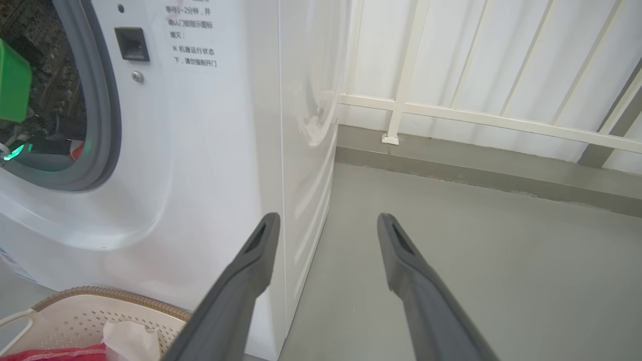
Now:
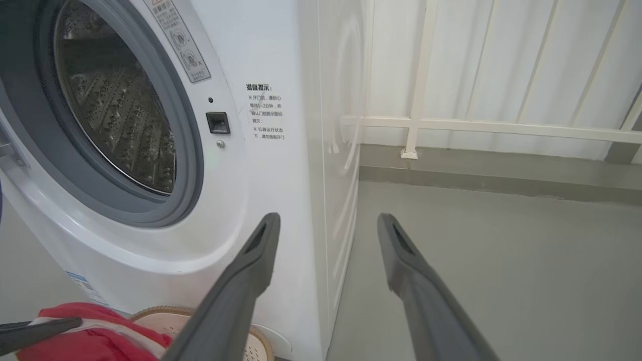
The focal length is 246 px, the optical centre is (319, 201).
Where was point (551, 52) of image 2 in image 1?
[543, 46]
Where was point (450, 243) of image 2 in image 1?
[423, 233]
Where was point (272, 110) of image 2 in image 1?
[197, 17]
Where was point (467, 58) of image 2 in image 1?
[459, 43]
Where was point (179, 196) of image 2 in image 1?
[94, 151]
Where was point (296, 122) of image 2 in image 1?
[233, 39]
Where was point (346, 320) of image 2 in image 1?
[308, 308]
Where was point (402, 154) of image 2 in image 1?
[383, 139]
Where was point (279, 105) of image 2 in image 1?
[207, 10]
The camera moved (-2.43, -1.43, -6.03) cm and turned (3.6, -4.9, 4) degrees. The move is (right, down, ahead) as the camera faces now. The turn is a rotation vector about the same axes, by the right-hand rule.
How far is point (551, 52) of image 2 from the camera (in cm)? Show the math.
In image 1: (543, 46)
Lens distortion: too large to triangulate
Estimated depth ≈ 89.5 cm
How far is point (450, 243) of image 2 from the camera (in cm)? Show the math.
In image 1: (423, 233)
Lens distortion: small
Without the rotation = (423, 233) rotated by (-3.6, 4.9, -4) degrees = (453, 242)
Parallax in x = 453 - 450 = 3 px, too small to triangulate
Estimated depth ≈ 77.1 cm
